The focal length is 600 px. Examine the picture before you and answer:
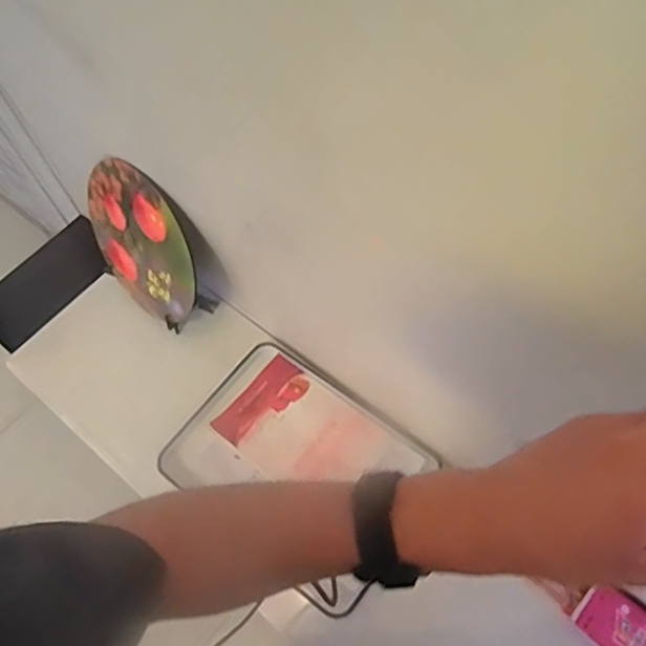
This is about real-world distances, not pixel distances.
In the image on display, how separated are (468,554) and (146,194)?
0.80 m

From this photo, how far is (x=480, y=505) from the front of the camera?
292 mm

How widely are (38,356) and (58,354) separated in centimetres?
3.5

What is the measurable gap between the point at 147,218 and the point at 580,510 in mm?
822

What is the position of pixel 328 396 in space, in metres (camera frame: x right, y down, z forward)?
(0.010, 0.126, 1.022)

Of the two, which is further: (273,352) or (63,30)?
(63,30)

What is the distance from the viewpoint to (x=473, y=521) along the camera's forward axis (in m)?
0.29

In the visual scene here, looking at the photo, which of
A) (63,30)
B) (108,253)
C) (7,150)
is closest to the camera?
(108,253)

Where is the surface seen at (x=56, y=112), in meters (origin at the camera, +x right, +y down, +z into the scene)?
(-0.704, -0.555, 1.578)

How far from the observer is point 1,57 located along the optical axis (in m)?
1.50

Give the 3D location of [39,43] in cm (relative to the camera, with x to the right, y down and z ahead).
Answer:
(-70.4, -69.4, 148.3)

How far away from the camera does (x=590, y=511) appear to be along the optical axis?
269 millimetres

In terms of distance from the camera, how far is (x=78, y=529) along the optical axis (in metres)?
0.35

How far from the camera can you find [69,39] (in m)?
1.44

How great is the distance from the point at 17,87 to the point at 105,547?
1586 mm

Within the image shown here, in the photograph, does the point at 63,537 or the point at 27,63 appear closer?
the point at 63,537

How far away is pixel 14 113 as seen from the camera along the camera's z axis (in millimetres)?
1538

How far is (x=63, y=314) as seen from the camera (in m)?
1.15

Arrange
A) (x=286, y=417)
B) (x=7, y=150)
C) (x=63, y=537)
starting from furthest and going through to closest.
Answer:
(x=7, y=150) → (x=286, y=417) → (x=63, y=537)

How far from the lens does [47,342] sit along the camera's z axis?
1120 mm

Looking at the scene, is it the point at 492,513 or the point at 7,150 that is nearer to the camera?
the point at 492,513

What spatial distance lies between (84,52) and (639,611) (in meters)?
1.61

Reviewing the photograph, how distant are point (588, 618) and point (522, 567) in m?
0.67
